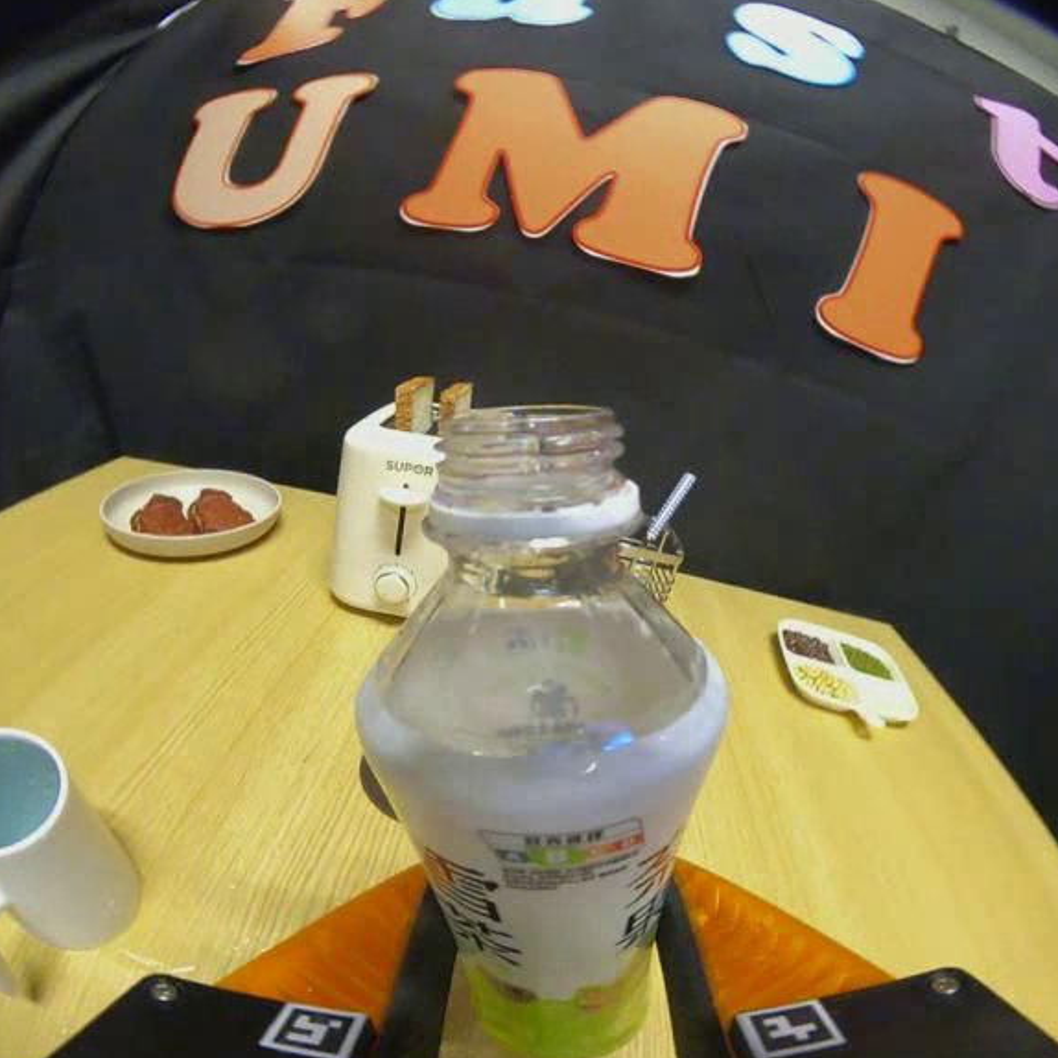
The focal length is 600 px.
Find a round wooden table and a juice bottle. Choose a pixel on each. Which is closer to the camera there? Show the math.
Round wooden table: pixel (174, 688), depth ≈ 33.3 cm
Juice bottle: pixel (542, 741), depth ≈ 7.8 cm
Depths: 7.8 < 33.3
Answer: juice bottle
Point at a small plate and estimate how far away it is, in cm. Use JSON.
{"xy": [192, 515], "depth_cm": 53.4}
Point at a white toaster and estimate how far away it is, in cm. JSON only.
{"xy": [384, 529], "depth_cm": 43.0}
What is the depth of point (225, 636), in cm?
40.3
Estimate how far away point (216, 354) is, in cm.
63.2
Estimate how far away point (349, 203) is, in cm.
51.4
